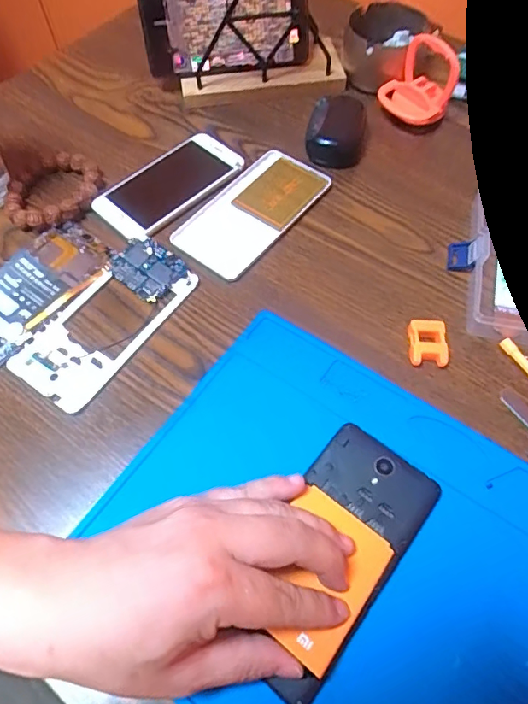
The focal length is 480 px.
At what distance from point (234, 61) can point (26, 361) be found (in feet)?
1.20

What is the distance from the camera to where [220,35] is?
18.42 inches

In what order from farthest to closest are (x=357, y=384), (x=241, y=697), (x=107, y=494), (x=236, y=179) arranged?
(x=236, y=179), (x=357, y=384), (x=107, y=494), (x=241, y=697)

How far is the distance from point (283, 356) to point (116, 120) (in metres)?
0.34

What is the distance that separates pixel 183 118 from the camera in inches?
19.49

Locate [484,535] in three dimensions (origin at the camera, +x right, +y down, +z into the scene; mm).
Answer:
(134, 111, 293)

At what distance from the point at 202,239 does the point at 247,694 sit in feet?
1.08

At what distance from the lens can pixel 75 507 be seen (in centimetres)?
30.4

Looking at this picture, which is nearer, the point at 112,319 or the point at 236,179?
the point at 112,319

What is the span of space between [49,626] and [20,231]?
32.2 cm

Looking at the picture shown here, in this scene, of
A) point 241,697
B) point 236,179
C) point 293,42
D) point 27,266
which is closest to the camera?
point 241,697

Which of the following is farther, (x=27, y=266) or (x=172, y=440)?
(x=27, y=266)

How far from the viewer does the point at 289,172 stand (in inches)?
17.30

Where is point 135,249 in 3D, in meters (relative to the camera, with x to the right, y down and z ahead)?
(-0.105, -0.083, 0.394)

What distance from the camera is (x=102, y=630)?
0.21 metres

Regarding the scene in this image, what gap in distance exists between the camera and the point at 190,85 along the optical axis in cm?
48.8

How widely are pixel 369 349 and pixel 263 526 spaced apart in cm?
16.9

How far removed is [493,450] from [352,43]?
1.408 ft

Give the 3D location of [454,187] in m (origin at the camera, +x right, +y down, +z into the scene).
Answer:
(0.174, -0.150, 0.440)

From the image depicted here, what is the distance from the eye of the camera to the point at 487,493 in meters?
0.30

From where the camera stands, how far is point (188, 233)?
0.41 m

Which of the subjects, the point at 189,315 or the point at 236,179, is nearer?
the point at 189,315

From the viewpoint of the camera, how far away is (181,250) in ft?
1.32
